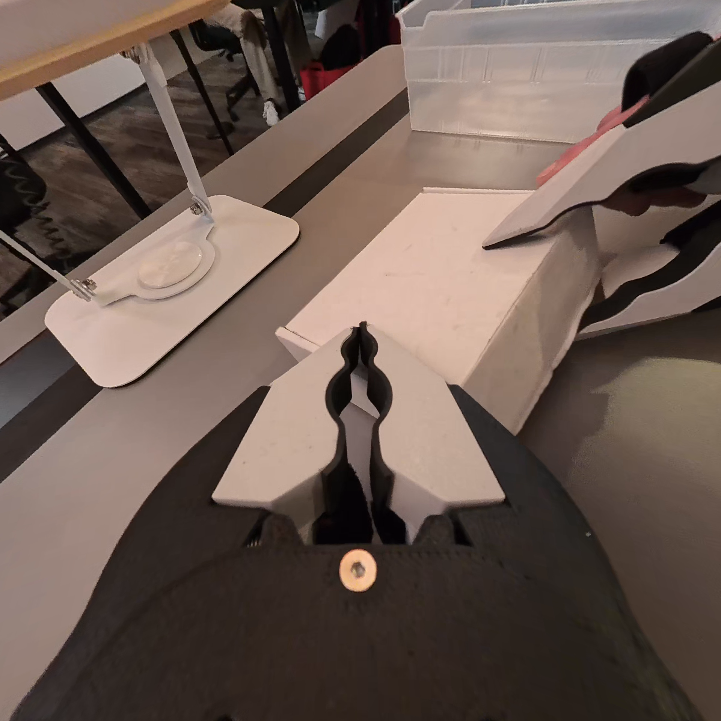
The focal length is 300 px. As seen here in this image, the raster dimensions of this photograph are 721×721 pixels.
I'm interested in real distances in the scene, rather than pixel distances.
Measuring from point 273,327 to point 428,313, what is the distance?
0.470 feet

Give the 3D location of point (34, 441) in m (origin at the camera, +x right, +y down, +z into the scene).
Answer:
(-0.239, 0.059, 0.222)

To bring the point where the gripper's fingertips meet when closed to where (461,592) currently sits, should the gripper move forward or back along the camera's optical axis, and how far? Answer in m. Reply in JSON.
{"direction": "back", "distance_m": 0.105}

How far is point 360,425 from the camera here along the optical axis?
0.625 ft

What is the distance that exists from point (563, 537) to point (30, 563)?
0.27m

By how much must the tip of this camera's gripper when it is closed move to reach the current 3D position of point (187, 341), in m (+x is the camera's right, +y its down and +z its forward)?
(-0.144, 0.000, 0.100)

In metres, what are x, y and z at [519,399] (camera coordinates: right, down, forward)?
(0.077, 0.019, 0.146)

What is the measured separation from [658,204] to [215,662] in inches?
10.41

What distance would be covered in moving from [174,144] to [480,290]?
29.2 centimetres

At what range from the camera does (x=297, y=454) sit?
0.07 meters

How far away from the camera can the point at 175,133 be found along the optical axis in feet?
0.82

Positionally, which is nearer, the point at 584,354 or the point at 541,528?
the point at 541,528

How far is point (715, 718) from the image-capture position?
0.11 metres

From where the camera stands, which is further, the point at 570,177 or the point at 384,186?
the point at 384,186

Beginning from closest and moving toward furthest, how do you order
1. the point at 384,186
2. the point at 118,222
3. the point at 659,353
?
the point at 659,353
the point at 384,186
the point at 118,222

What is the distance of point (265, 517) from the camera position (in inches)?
2.42

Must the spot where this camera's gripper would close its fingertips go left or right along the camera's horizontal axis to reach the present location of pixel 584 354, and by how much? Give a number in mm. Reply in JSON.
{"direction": "right", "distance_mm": 142}

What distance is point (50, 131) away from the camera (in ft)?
9.85

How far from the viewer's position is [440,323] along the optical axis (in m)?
0.14

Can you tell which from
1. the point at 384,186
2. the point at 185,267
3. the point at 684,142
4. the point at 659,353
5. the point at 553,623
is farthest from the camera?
the point at 384,186

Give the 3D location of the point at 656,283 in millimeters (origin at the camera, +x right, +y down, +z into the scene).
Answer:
(144, -37, 147)

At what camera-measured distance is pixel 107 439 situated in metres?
0.21

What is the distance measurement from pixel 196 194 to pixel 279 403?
0.32m

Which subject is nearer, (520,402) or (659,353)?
(520,402)

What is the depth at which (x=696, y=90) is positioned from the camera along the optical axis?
0.11 m

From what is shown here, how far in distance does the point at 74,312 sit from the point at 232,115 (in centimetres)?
315.2

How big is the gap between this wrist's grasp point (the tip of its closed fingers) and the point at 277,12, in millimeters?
2957
